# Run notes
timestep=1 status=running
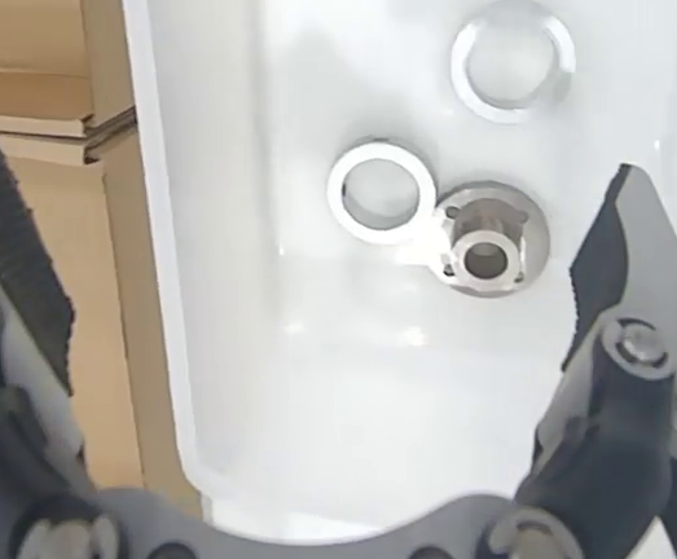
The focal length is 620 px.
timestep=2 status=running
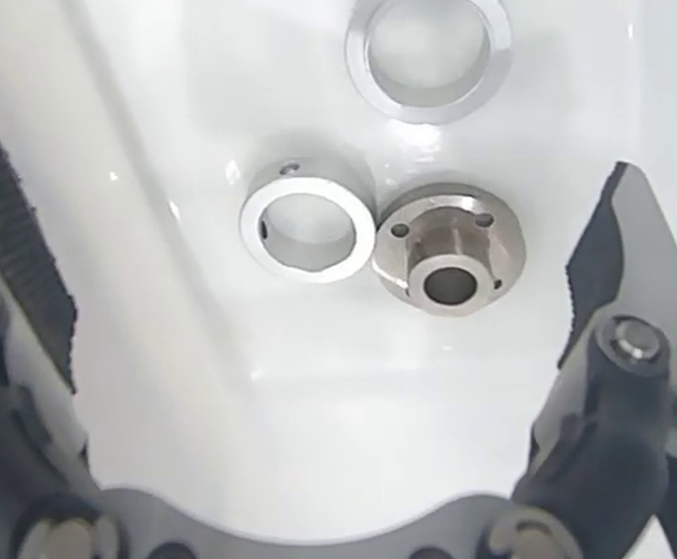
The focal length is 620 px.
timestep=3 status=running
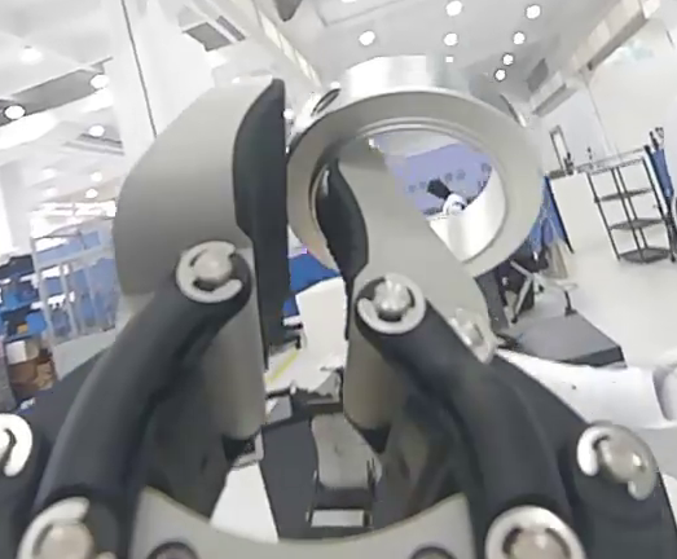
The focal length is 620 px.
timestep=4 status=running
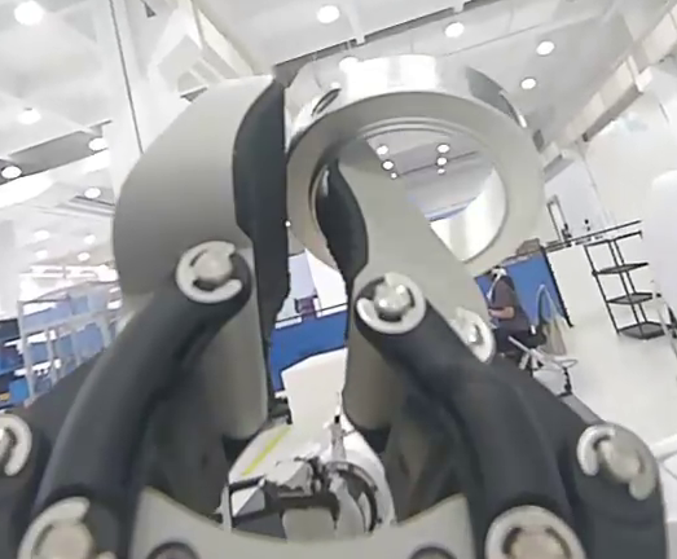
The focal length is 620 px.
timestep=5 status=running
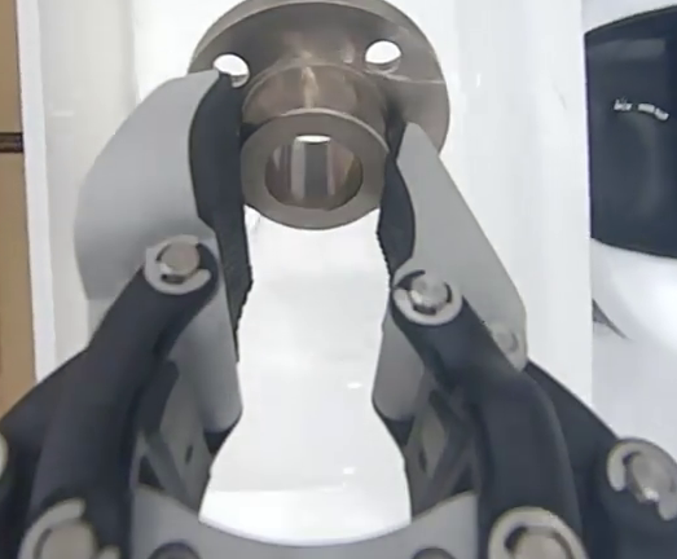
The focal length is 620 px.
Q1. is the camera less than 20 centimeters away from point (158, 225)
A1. yep

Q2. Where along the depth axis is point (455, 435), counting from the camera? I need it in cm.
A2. 8.5 centimeters

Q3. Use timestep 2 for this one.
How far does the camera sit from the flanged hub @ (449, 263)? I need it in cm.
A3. 21.9 centimeters

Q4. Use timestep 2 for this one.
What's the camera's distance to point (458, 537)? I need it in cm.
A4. 6.8 centimeters

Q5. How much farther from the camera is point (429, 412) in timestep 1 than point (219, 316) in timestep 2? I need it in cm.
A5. 6.9 centimeters

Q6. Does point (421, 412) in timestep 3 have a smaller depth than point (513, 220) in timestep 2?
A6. yep

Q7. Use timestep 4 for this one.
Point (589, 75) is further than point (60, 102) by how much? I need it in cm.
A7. 108.8 centimeters

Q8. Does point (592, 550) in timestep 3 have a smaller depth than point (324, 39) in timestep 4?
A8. yep

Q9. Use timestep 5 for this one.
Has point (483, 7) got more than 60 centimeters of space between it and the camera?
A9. nope

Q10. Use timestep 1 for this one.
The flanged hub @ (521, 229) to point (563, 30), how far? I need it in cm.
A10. 8.6 centimeters

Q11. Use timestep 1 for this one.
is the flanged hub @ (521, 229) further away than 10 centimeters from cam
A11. yep

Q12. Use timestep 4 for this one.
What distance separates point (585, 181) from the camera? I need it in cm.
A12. 702.1 centimeters

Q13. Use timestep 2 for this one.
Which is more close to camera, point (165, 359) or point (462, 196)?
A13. point (462, 196)

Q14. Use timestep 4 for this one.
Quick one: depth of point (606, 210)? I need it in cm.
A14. 678.4 centimeters

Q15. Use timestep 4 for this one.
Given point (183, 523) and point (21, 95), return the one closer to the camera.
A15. point (183, 523)

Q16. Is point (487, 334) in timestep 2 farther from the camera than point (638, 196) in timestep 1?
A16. yep

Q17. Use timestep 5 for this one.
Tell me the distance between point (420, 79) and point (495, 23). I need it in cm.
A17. 21.8 centimeters

